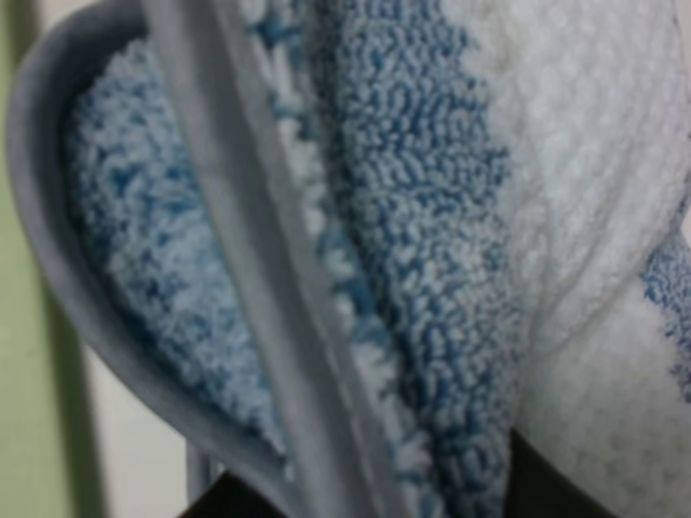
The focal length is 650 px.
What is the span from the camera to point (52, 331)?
0.675ft

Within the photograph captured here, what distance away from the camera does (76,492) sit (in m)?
0.198

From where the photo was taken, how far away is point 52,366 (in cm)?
20.4

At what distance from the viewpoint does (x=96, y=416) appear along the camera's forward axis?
20.2 cm

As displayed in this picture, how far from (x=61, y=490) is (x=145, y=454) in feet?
0.084

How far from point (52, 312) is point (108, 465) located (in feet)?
0.165

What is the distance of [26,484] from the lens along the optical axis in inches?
7.73

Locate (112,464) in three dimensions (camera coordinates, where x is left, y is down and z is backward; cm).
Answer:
(7.0, 6.3, -20.1)

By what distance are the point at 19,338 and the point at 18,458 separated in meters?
0.036

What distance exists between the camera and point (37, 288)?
8.18 inches

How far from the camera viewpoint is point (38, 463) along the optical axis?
7.80 inches

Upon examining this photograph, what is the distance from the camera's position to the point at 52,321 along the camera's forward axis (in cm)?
20.6

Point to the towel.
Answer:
[431,270]

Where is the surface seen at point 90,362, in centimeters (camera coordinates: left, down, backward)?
(7.9, 3.2, -20.5)

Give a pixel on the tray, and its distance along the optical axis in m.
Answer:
[23,378], 0.202 m
